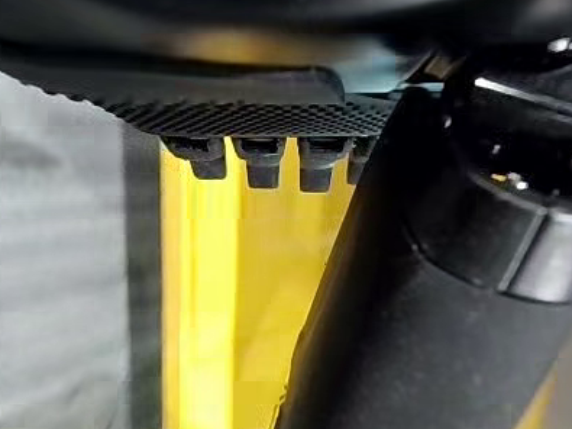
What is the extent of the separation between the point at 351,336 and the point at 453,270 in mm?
20

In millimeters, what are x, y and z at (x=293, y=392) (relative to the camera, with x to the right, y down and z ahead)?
(1, 34, 82)

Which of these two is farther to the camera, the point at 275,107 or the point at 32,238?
the point at 32,238

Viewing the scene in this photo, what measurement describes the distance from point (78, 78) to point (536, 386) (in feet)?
0.27

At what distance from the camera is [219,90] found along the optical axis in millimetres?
66

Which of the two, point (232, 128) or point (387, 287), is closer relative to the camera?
point (387, 287)

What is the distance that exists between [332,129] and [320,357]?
0.05m

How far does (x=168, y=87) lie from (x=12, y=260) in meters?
0.67

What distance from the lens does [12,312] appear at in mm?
636

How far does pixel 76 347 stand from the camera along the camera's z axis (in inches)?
28.10

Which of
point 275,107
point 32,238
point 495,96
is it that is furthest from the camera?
point 32,238

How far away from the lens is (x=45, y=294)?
664 mm

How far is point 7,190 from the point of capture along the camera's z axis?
60.5 cm

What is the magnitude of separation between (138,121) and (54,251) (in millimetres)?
655

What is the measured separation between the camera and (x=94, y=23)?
5.2cm

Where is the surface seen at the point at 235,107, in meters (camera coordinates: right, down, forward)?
(-0.009, -0.019, 0.080)

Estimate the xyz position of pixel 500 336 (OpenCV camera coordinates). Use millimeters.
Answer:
(30, 17, 61)

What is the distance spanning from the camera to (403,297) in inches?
2.46

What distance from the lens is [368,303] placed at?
0.216 ft

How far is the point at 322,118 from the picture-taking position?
8.4cm

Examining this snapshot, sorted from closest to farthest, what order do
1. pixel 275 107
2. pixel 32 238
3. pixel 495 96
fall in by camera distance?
pixel 495 96 < pixel 275 107 < pixel 32 238

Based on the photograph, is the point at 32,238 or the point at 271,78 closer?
the point at 271,78
